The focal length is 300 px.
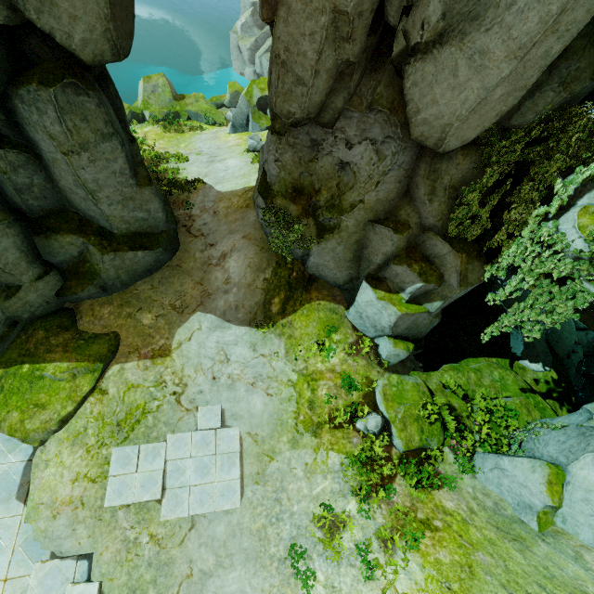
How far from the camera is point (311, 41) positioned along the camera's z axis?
662 centimetres

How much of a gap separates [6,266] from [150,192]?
5.18 metres

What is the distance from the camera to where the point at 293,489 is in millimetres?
10016

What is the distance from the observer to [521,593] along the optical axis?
6.93m

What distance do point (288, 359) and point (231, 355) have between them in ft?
7.49

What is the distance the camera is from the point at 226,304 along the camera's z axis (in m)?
12.5

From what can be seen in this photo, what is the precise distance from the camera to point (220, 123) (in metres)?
24.6

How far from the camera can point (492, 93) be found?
21.5 ft

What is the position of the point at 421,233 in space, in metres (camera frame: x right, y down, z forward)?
(4.16, -2.12, 9.90)

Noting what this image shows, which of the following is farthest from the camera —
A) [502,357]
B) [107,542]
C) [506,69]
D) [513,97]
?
[502,357]

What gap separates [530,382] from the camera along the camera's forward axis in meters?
14.0

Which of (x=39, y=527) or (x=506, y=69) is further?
(x=39, y=527)

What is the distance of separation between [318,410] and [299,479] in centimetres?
231

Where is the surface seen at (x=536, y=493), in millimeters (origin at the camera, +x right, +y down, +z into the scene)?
(6595, 5396, 8164)

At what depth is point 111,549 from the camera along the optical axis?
8570 mm

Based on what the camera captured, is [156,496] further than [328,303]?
No

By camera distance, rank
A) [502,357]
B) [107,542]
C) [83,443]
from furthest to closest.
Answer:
[502,357]
[83,443]
[107,542]

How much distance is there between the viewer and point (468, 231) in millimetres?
9719

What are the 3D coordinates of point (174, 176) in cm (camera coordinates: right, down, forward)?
(-669, -659, 1628)

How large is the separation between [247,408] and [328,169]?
899 cm

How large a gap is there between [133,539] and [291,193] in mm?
11790

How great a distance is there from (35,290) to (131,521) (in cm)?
850

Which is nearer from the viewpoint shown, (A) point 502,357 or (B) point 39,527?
(B) point 39,527
